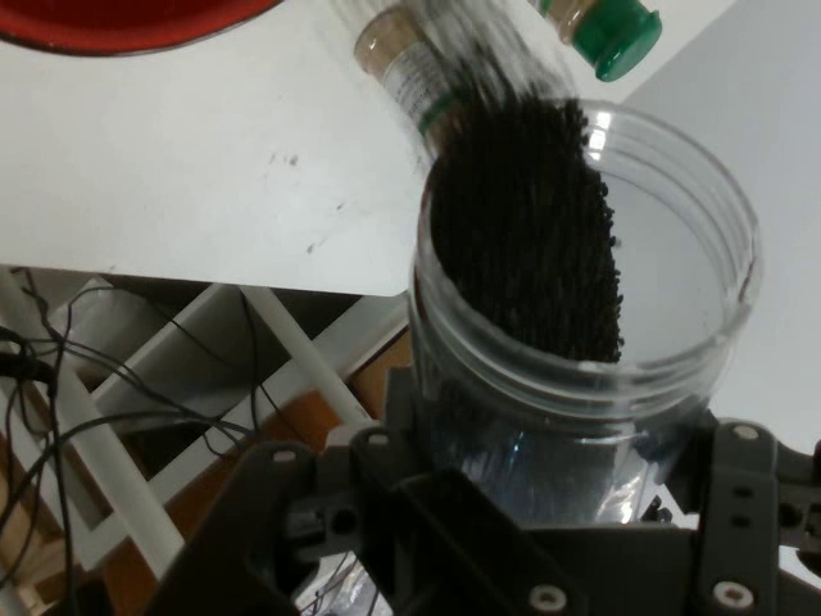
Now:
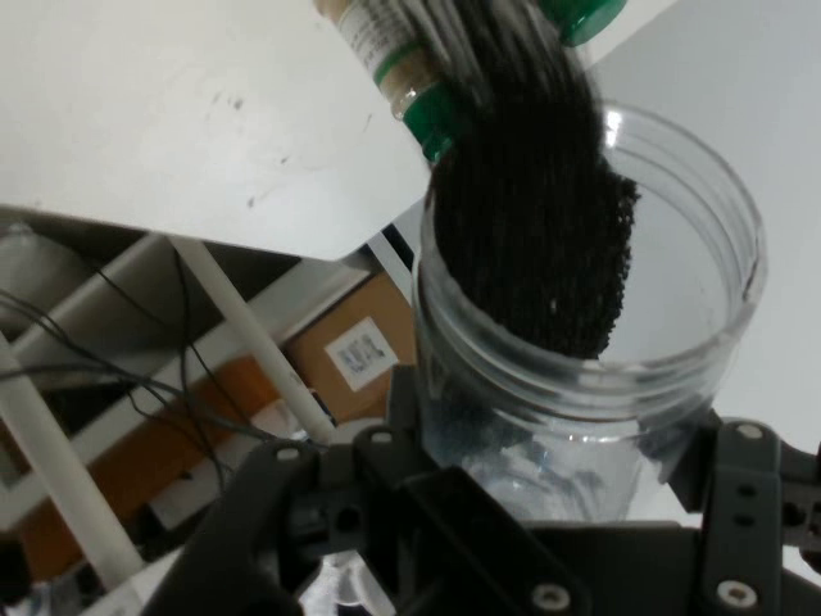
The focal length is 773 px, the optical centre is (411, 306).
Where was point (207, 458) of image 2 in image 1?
hidden
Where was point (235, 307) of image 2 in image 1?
[300, 345]
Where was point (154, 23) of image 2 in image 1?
[213, 96]
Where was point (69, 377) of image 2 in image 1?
[147, 421]
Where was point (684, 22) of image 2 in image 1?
[729, 39]
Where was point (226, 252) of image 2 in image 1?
[289, 295]
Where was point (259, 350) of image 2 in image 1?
[325, 386]
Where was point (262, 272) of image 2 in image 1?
[324, 312]
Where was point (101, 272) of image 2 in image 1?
[173, 320]
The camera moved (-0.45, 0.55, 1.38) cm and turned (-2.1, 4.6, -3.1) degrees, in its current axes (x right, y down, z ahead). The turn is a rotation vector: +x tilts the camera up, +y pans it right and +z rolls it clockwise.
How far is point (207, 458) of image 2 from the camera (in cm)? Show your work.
Match in image 1: hidden, so can't triangulate
Depth by eye ~ 133.8 cm
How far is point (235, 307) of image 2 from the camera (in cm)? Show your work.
Match in image 1: (300, 345)
Lens distortion: small
Corrected for the turn = (300, 345) rotated by (2.1, -4.6, 3.1) degrees = (235, 309)
Parallax in y = 309 - 307 = 2 px, too small to triangulate
Depth by eye ~ 117.8 cm
